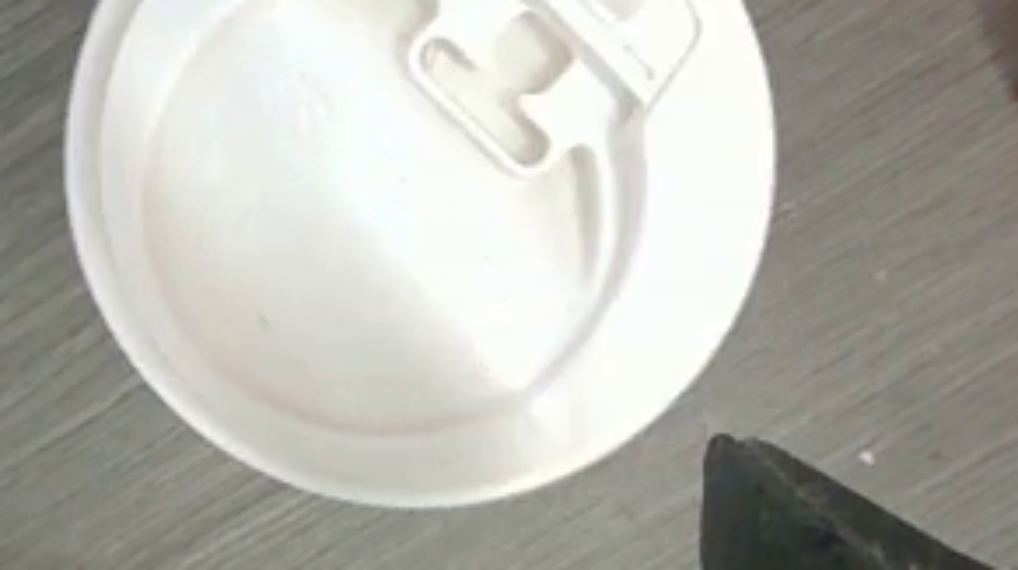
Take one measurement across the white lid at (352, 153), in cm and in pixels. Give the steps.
True span ≈ 8.7 cm
Opposite edges: (68, 153), (771, 153)
Span in pixels = 771 - 68 = 703 px
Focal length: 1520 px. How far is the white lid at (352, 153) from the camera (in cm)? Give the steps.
Distance from the camera = focal length × true span / span in pixels = 1520 × 8.7 / 703 = 18.8 cm
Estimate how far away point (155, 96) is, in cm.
18.2
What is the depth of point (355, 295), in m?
0.188
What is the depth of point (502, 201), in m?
0.187
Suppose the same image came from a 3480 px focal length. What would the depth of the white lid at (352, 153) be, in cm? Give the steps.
Distance from the camera = focal length × true span / span in pixels = 3480 × 8.7 / 703 = 43.1 cm
